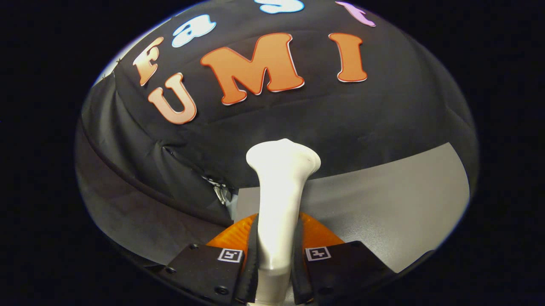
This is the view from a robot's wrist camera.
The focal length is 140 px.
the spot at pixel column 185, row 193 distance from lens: 98.9 centimetres
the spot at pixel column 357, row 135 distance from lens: 73.3 centimetres
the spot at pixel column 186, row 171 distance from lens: 102.6 centimetres
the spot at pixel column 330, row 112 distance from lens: 64.3 centimetres
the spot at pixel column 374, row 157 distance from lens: 85.1 centimetres
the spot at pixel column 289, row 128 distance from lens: 73.8 centimetres
